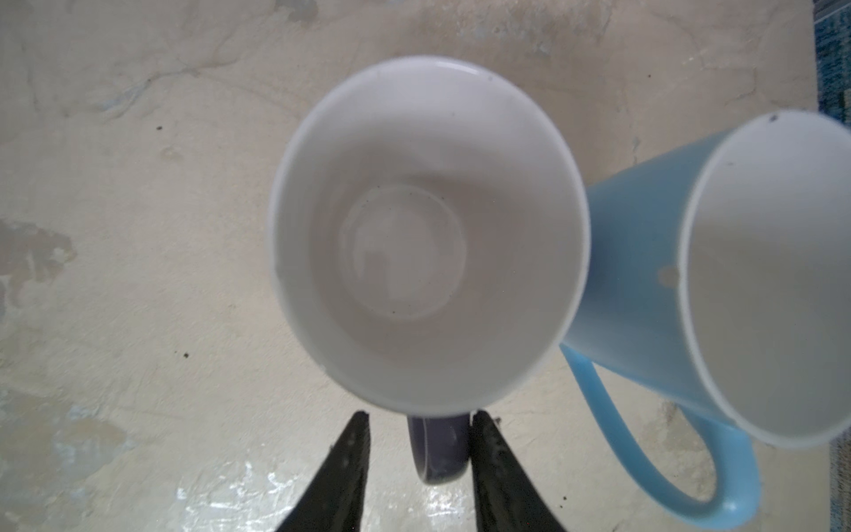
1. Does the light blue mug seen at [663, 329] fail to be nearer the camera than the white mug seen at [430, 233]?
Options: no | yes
no
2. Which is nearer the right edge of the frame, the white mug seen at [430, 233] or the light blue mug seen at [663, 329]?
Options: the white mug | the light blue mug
the light blue mug
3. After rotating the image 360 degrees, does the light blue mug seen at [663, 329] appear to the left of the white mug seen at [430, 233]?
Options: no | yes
no
